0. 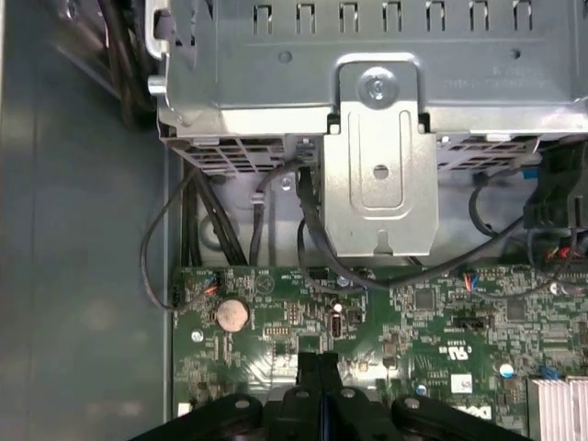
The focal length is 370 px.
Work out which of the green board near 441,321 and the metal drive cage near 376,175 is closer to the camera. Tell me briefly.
The closer one is the metal drive cage.
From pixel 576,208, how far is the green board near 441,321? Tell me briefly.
My estimate is 10.4 centimetres.
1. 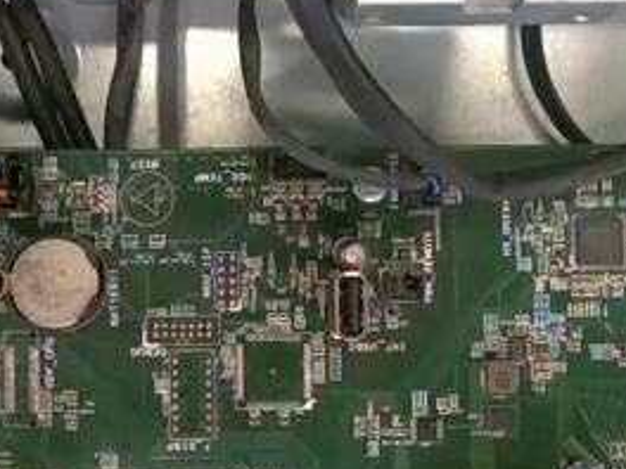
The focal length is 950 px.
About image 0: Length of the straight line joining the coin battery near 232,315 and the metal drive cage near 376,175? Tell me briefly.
I'd say 12.9 centimetres.
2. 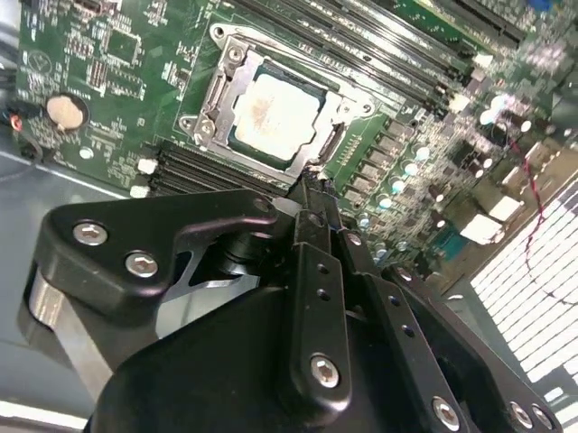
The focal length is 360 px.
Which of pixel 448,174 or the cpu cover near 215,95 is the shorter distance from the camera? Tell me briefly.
The cpu cover near 215,95 is in front.
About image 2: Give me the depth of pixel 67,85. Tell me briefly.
About 20.5 centimetres from the camera.
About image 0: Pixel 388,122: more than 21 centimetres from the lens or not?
No.
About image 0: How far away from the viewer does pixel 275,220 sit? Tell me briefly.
It's about 25.2 centimetres away.
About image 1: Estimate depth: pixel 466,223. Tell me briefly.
Roughly 21.6 centimetres from the viewpoint.
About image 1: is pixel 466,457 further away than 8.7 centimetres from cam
Yes.
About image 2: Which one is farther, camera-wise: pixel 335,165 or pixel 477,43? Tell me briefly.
Pixel 335,165, it's more distant.
